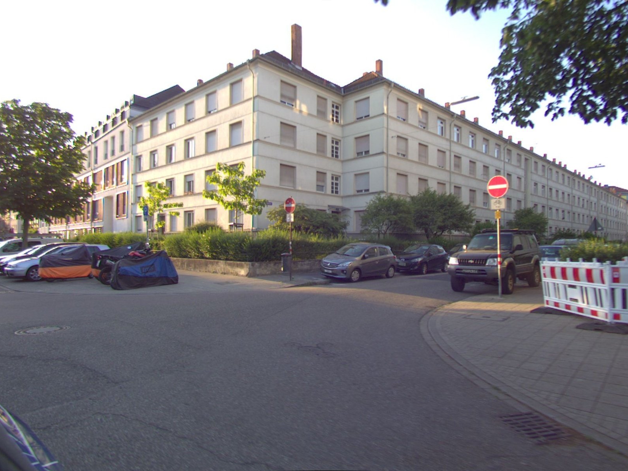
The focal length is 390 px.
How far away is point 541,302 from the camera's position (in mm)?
9018

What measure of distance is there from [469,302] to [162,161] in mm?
33747

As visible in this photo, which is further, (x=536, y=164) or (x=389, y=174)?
(x=536, y=164)

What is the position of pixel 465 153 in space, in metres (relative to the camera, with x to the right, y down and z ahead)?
(15.78, -8.28, 40.18)

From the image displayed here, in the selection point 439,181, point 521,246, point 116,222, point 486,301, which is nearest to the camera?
point 486,301

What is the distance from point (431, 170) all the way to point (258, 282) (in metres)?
25.7

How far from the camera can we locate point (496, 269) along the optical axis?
11.1m

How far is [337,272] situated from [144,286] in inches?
274

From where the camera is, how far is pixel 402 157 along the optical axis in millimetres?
32708

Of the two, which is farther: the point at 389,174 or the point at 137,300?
the point at 389,174

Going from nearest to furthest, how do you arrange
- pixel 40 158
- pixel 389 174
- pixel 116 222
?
pixel 40 158 < pixel 389 174 < pixel 116 222

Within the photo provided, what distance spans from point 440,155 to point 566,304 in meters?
31.5

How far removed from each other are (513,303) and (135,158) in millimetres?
40825

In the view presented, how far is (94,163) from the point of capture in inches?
2063

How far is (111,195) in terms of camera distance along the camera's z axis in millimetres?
46768

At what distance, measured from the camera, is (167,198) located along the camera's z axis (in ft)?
119

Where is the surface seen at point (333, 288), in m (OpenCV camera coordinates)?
(0.63, 1.66, 12.64)

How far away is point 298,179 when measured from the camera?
30045 mm

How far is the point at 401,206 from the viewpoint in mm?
24122

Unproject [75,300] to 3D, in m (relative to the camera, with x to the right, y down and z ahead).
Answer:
(-6.30, 1.66, 10.63)

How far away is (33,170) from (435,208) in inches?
952

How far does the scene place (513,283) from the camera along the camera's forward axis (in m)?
11.6

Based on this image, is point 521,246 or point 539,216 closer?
point 521,246
